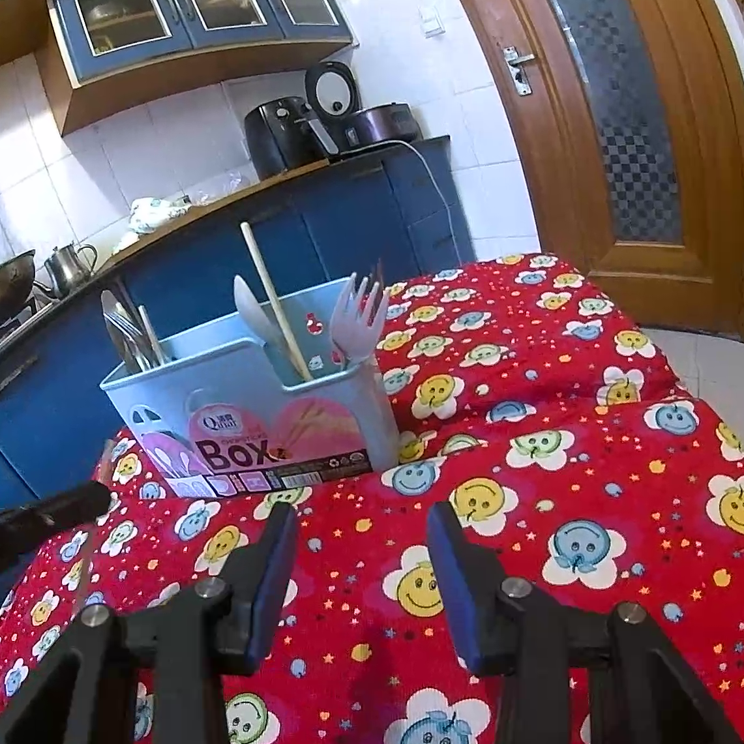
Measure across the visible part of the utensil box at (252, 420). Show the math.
True size ≈ 12.7 cm
Opposite edges: (219, 318), (276, 490)
Size in the image = √((276 − 219)² + (490 − 318)²) = 181 px
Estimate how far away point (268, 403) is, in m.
0.226
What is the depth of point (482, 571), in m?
0.085
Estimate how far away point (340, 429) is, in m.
0.236
